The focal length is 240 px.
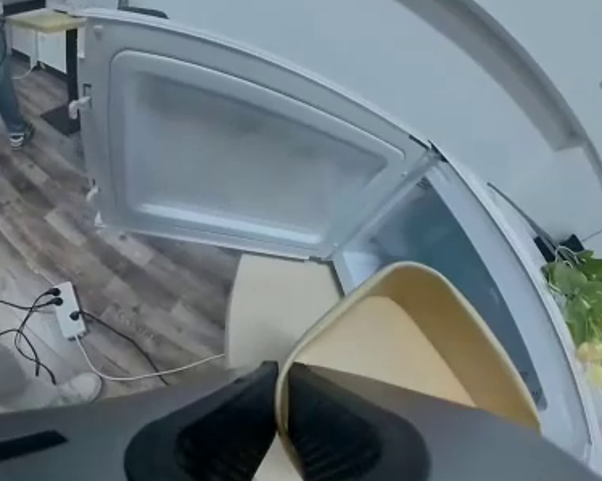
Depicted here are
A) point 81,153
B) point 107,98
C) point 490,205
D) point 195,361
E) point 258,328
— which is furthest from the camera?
point 81,153

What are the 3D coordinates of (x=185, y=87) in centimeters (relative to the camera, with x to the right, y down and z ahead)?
(-9.2, -12.6, 16.7)

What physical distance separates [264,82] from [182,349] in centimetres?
98.8

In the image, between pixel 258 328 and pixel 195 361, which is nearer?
pixel 258 328

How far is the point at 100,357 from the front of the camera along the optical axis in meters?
0.677

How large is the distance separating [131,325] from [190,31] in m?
1.016

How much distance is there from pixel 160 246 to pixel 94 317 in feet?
1.417

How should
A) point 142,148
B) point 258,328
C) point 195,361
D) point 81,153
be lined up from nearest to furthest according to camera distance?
point 142,148, point 258,328, point 195,361, point 81,153

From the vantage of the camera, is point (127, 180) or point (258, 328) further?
point (258, 328)

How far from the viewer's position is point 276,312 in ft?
1.104

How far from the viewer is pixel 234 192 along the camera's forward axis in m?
0.276

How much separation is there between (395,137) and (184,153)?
0.708ft

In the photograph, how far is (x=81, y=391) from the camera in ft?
1.785

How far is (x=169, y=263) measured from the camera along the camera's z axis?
1025 mm

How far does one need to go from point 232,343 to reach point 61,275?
1.015 metres

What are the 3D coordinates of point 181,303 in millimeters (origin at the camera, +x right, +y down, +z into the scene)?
(-513, 272, 954)

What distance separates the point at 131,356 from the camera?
2.430 ft

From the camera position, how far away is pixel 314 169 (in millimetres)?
266

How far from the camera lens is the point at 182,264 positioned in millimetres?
1053

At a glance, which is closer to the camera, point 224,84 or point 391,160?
point 224,84

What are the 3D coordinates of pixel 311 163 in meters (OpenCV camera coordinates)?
(0.012, -0.084, 0.259)

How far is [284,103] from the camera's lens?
193 mm
